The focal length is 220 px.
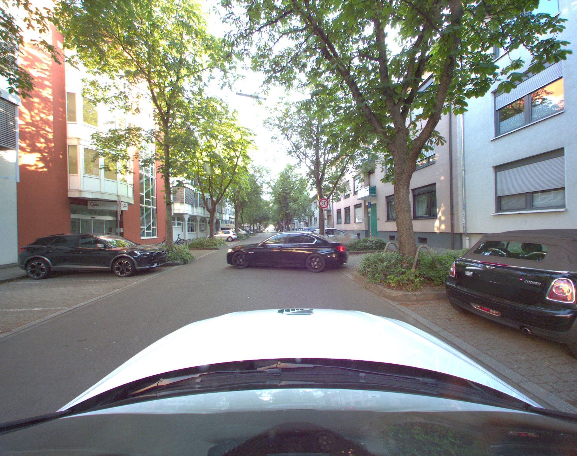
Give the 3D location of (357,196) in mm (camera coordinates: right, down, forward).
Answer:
(6807, -3113, 22550)

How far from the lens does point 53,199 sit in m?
10.9

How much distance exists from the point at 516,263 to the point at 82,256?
11.2m

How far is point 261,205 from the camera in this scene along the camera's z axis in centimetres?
4350

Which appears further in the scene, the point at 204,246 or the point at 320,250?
the point at 204,246

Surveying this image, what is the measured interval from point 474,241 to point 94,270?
10.8 m

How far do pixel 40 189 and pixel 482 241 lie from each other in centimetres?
1680

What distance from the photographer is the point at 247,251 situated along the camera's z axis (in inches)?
325

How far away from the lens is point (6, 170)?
29.0ft

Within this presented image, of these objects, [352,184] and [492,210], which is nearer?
[492,210]

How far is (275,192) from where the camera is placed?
33.5m

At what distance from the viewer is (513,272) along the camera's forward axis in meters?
2.80

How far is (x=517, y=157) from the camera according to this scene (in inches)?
310

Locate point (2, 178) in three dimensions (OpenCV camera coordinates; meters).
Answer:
(-10.58, -1.75, 7.87)

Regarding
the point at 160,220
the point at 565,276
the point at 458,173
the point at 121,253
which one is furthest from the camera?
the point at 160,220

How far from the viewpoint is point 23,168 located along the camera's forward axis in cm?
966

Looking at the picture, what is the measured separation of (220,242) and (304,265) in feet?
40.8

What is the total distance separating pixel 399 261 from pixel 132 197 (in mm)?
17522

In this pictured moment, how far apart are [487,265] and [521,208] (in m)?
7.54

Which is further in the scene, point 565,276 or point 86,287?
point 86,287

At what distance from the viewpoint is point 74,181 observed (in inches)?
467

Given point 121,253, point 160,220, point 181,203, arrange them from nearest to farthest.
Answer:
1. point 121,253
2. point 160,220
3. point 181,203

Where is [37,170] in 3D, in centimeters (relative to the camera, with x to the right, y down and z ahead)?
(-1215, -265, 1028)
